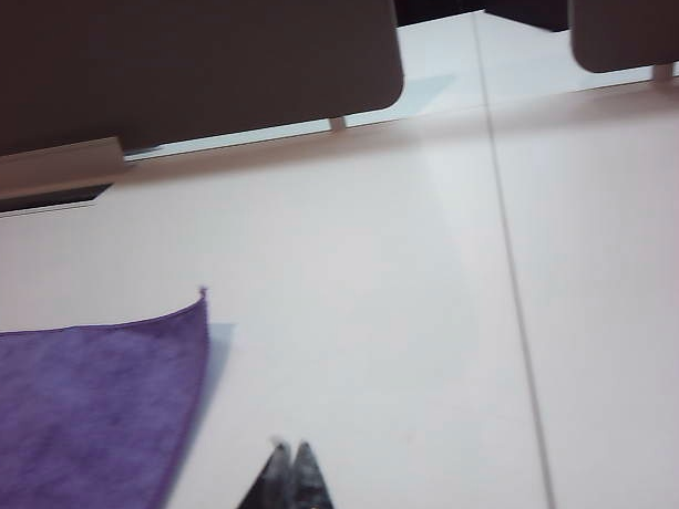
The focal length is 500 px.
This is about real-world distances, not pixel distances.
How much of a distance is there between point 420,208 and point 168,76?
42.8cm

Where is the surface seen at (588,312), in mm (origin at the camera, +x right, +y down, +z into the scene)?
(150, 35, 304)

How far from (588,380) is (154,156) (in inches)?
28.08

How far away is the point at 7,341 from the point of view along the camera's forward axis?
1.369ft

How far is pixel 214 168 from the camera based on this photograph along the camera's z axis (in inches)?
27.03

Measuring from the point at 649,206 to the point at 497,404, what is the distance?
0.746 ft

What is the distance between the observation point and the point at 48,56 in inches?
27.54

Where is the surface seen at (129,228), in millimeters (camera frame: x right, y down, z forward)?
(-240, -30, 579)

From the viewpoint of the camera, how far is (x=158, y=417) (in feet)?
1.024

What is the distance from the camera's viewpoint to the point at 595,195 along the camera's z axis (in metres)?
0.415

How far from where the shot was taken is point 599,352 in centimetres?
27.7

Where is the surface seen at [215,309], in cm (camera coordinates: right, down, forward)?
(-9.8, 4.3, 40.0)

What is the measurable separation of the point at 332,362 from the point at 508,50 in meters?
0.748

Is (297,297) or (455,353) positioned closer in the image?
(455,353)

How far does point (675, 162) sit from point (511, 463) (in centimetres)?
33.6

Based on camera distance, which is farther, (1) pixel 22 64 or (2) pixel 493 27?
(2) pixel 493 27

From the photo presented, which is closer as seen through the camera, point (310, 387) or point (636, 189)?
point (310, 387)

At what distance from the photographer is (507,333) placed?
30.5 centimetres

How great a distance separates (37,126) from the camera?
0.771m

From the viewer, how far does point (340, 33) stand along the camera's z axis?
615mm

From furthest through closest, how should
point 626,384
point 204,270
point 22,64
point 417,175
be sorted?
point 22,64, point 417,175, point 204,270, point 626,384

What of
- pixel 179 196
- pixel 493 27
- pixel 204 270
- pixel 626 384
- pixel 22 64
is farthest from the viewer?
pixel 493 27

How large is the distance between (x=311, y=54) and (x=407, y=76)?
0.283 m
